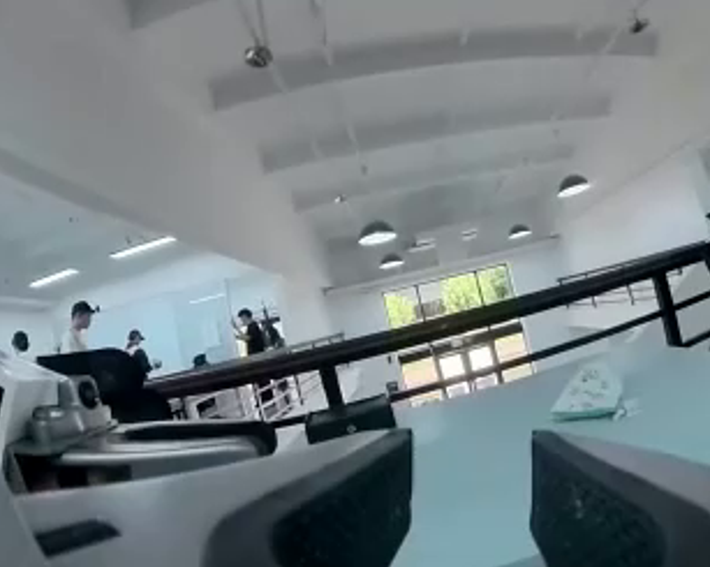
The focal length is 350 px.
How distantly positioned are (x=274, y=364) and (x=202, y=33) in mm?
3276

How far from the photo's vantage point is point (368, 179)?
597.1 centimetres

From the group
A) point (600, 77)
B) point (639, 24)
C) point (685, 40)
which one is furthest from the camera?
point (600, 77)

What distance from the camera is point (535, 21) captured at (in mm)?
2975

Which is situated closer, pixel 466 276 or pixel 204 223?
pixel 204 223

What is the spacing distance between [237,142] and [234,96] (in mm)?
937

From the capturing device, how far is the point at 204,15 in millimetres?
2696

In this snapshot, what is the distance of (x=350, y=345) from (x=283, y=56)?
137.28 inches

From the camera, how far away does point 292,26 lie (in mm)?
3024

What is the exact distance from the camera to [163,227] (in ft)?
11.187

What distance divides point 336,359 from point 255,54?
215.2 cm

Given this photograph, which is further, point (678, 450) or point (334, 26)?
point (334, 26)

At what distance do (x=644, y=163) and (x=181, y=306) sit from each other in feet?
26.759

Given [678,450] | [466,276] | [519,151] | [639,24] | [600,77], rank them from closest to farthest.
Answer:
[678,450], [639,24], [600,77], [519,151], [466,276]

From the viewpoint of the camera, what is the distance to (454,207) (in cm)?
643.5

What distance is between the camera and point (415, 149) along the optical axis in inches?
209.05

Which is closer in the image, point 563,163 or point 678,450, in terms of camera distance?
point 678,450

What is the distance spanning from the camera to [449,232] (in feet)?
21.066

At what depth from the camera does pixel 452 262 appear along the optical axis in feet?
20.983

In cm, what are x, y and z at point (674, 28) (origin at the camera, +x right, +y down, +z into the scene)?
(399.1, -347.6, 265.7)

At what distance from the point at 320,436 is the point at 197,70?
3941 mm

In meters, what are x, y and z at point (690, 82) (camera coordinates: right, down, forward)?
(4.210, -2.703, 2.748)

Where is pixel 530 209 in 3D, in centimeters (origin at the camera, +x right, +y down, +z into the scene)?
(344.6, -148.4, 623.9)
